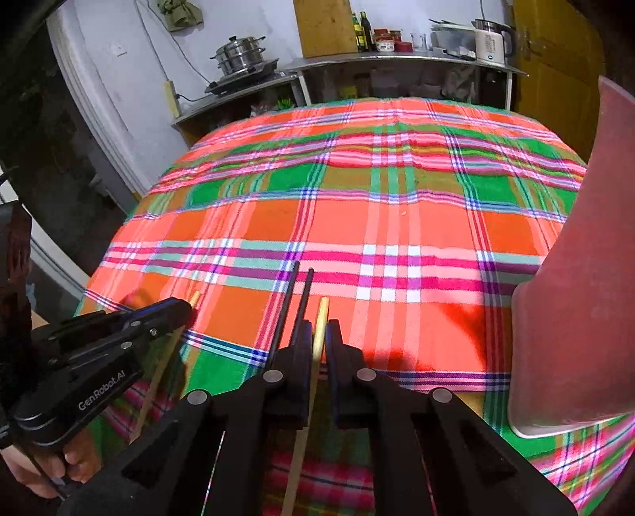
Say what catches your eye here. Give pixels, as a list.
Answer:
- kettle (490, 42)
- pink utensil holder (572, 286)

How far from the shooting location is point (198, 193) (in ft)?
0.870

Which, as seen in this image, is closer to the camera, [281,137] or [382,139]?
[382,139]

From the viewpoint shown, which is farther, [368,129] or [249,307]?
[368,129]

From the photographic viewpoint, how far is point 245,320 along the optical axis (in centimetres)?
15.5

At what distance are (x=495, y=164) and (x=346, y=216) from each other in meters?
0.169

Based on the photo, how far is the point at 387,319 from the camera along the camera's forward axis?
0.133 metres

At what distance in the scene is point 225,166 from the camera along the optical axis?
290 millimetres

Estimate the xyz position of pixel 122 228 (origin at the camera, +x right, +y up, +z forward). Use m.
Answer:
(-0.305, 0.060, 0.295)

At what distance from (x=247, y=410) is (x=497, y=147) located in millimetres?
310

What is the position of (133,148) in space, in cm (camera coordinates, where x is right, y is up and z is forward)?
(-87.1, 56.5, 82.6)

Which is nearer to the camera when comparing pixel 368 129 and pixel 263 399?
pixel 263 399

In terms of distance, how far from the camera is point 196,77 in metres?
1.044

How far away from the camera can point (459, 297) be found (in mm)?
127

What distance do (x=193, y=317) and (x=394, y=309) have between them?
0.142 m

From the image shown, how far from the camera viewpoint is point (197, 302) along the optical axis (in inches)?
6.79

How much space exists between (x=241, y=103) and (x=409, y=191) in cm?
126.8

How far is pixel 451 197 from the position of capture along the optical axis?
0.170 meters
